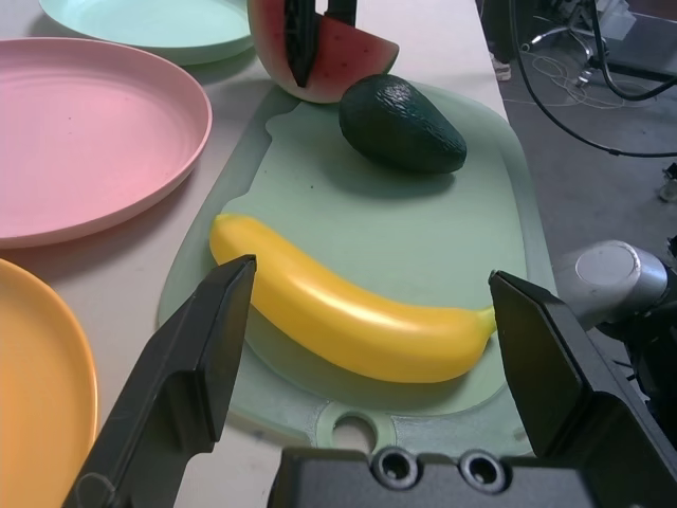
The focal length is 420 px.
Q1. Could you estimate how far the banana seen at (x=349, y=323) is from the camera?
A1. The distance from the camera to the banana seen at (x=349, y=323) is 17.7 centimeters.

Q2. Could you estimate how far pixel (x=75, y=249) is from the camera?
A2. The distance from the camera to pixel (x=75, y=249) is 21.9 centimeters.

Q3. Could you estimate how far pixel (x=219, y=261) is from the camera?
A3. The distance from the camera to pixel (x=219, y=261) is 20.5 centimeters.

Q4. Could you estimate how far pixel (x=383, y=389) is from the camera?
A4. The distance from the camera to pixel (x=383, y=389) is 19.0 centimeters.

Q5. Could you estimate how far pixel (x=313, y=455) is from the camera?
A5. The distance from the camera to pixel (x=313, y=455) is 6.1 centimeters.

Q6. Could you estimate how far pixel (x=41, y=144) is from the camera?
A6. The distance from the camera to pixel (x=41, y=144) is 25.9 centimeters.

